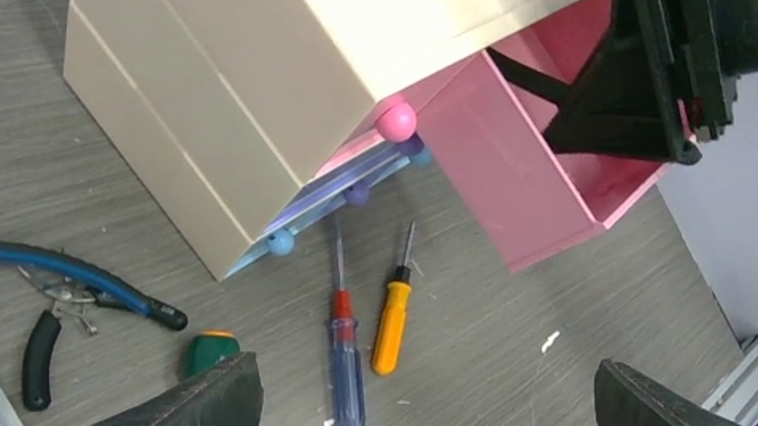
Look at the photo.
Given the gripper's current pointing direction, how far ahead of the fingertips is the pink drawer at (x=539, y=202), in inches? 6.2 in
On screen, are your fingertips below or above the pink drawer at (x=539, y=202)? below
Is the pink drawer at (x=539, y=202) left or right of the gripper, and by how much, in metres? 0.054 m right
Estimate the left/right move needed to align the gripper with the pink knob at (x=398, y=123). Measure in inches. 0.6 in left
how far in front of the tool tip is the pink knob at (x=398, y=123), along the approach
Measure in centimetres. 16.3 cm
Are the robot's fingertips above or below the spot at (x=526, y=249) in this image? below
